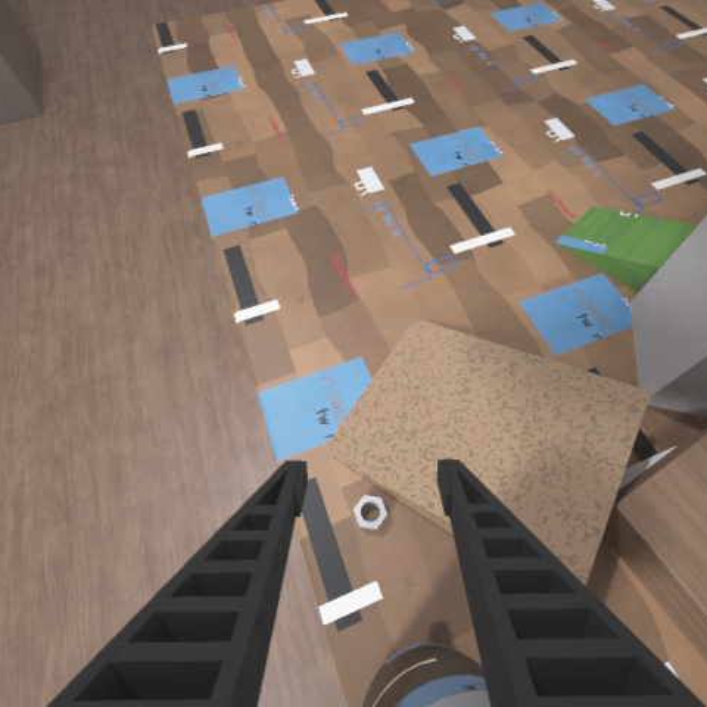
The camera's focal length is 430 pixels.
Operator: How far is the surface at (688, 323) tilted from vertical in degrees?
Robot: 0
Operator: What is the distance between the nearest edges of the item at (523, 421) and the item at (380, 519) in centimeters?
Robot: 0.6
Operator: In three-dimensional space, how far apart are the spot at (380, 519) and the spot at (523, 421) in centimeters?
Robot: 9.4
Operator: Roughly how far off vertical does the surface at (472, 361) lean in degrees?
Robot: 74
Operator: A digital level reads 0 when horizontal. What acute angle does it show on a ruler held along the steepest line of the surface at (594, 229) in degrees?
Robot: 21
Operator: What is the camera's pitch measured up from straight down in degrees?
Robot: 29
